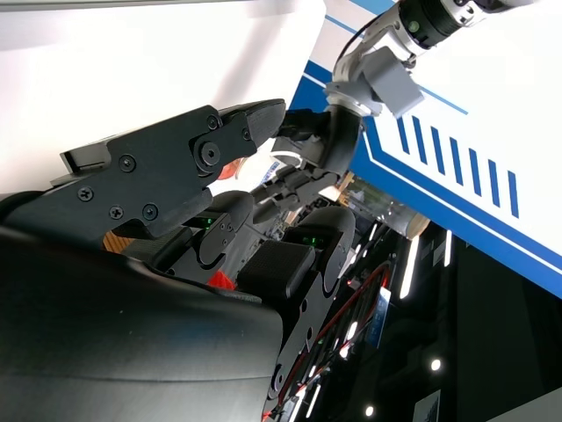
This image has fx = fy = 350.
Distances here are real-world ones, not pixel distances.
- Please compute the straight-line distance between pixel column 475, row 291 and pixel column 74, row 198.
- 357.2 cm
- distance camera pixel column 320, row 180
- 40.3 cm
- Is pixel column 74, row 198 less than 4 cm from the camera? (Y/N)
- N
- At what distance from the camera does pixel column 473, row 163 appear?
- 103.6 cm
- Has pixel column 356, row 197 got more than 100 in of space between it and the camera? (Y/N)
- N
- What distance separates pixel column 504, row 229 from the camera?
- 107.8 cm
